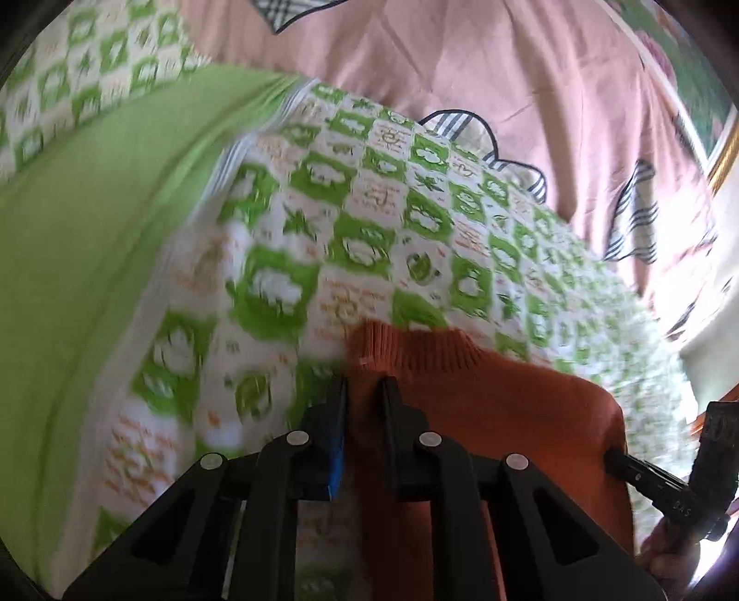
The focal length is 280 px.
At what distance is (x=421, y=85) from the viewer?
0.747ft

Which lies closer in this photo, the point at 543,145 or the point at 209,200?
the point at 209,200

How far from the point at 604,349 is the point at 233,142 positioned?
0.422 meters

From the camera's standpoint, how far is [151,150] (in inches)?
5.45

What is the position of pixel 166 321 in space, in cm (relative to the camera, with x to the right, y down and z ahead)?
(-8.6, 0.5, 10.4)

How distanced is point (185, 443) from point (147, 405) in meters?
0.022

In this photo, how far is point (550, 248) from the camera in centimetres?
27.1

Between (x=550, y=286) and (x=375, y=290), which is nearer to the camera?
(x=375, y=290)

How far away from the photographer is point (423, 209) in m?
0.200

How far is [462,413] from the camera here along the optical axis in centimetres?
11.9

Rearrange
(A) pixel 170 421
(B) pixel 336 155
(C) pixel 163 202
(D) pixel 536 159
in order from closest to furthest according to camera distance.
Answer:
1. (A) pixel 170 421
2. (C) pixel 163 202
3. (B) pixel 336 155
4. (D) pixel 536 159

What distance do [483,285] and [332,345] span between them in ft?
0.404

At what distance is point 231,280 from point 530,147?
34.5 cm

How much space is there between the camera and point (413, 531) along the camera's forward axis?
0.259 feet

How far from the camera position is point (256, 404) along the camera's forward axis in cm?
10.5

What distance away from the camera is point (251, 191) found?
14.0 centimetres

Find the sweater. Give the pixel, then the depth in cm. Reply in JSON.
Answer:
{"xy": [485, 402], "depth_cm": 12.0}

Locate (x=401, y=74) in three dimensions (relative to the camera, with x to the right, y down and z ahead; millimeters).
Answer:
(40, -248, 222)
